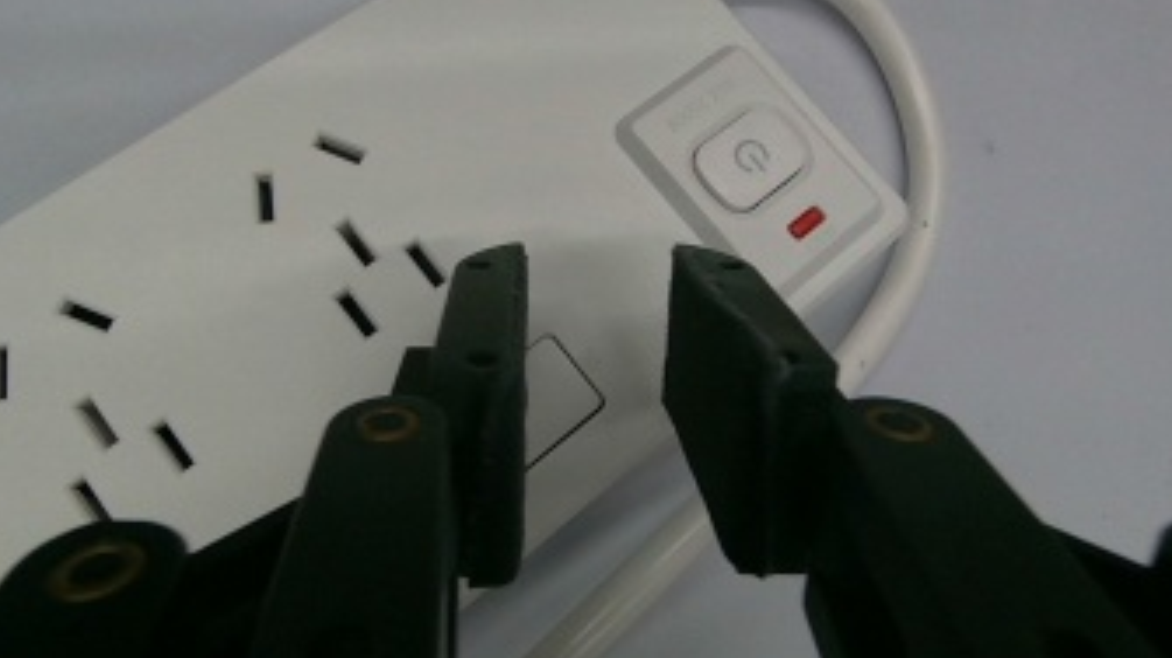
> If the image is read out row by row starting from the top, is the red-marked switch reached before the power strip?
Yes
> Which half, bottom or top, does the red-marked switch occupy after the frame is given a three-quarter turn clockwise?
Top
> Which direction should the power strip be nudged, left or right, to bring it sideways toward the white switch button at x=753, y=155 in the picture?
Right
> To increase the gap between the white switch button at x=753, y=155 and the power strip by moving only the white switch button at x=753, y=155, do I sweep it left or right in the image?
Right
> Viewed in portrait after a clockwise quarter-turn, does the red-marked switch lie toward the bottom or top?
Bottom
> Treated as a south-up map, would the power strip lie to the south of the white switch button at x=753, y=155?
No
